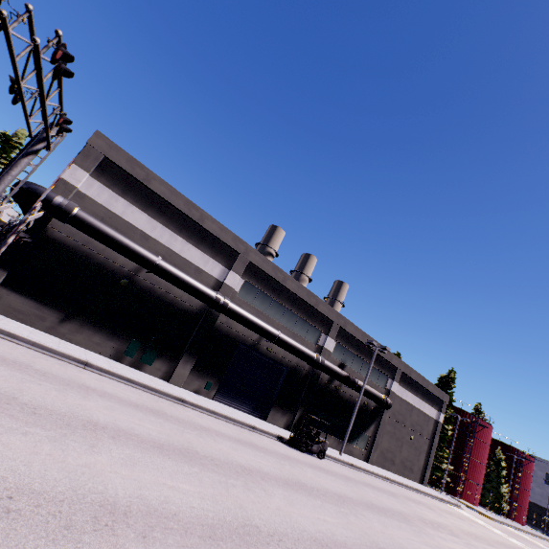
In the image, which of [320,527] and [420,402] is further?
[420,402]

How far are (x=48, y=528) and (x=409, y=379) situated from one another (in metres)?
36.3

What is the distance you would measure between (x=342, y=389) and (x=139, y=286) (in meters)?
19.9

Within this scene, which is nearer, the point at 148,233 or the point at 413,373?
the point at 148,233

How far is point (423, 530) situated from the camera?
1323 centimetres

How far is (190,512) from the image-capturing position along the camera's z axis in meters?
5.77

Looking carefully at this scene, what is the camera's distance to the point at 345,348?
2879cm

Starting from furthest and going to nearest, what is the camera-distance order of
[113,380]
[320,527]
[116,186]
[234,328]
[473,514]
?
1. [473,514]
2. [234,328]
3. [116,186]
4. [113,380]
5. [320,527]

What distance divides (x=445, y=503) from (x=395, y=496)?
52.9ft

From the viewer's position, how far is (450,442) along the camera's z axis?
150ft

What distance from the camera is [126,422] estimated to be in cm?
928

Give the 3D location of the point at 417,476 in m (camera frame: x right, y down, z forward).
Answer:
(16.44, 23.32, 34.06)

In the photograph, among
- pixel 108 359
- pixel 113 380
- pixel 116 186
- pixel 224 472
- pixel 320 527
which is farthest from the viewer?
pixel 116 186

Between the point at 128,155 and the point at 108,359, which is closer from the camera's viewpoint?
the point at 108,359

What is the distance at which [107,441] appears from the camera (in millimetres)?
7270

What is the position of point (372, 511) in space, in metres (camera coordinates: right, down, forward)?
(4.09, 9.91, 12.40)

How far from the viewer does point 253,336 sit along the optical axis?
23.3 meters

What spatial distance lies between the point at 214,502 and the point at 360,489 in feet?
42.4

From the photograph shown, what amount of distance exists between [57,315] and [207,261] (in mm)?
9026

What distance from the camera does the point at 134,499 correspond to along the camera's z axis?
5349 mm

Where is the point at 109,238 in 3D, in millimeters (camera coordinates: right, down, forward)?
(-8939, -1932, 17089)

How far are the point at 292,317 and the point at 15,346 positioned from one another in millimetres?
17714

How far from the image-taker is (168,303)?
2002cm
